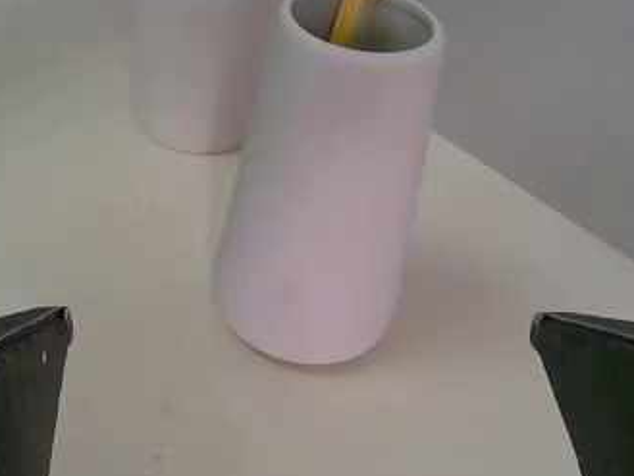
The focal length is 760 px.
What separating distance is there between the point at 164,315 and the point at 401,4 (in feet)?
0.541

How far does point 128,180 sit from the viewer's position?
0.398 meters

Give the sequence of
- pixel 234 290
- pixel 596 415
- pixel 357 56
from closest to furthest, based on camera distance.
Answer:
pixel 596 415
pixel 357 56
pixel 234 290

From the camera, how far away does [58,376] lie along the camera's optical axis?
9.8cm

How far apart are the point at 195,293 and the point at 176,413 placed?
2.58 inches

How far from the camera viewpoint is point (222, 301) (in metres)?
0.309

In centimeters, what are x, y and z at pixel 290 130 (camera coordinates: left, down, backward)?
(0.9, -3.5, -25.2)

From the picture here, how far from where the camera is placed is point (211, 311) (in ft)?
1.119

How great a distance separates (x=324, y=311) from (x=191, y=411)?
67mm

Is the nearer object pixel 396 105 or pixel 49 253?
pixel 396 105

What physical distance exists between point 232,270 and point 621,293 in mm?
219

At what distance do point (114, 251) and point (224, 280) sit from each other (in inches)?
3.17

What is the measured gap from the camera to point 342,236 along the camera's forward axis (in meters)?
0.275

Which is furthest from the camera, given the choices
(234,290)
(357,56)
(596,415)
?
(234,290)

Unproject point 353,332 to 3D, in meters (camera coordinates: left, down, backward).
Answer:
(-0.014, 0.038, -0.311)

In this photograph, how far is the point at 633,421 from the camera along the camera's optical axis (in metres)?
0.084

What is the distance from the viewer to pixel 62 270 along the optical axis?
0.342 m

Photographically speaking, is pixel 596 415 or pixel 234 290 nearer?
pixel 596 415

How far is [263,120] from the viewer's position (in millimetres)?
259

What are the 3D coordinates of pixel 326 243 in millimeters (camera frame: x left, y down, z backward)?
(-3, 2, -276)

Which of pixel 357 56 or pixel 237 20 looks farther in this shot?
pixel 237 20

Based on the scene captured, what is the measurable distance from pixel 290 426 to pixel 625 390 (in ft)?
0.763

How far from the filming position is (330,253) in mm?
279
